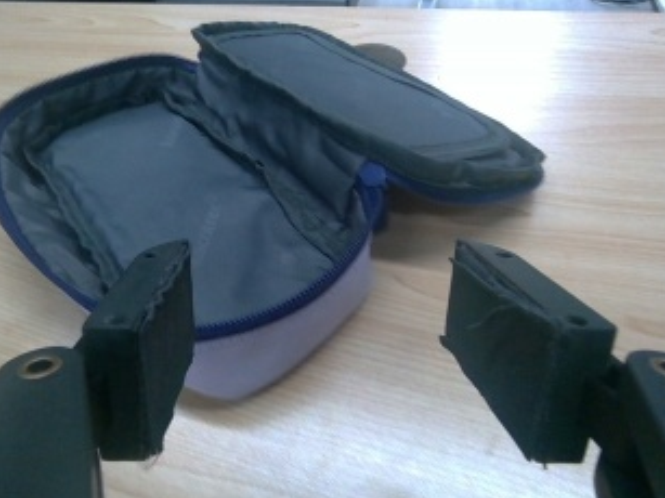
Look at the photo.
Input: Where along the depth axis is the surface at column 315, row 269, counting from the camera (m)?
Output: Around 0.207 m.
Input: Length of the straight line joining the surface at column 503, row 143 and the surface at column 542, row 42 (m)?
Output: I get 0.155 m.
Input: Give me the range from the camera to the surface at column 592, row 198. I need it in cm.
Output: It's roughly 24.4 cm from the lens.
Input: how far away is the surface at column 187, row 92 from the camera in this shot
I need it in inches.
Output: 11.6 in or so.
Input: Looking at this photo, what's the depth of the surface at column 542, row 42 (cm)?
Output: About 33.8 cm.
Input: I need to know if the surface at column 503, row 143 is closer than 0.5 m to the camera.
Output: Yep
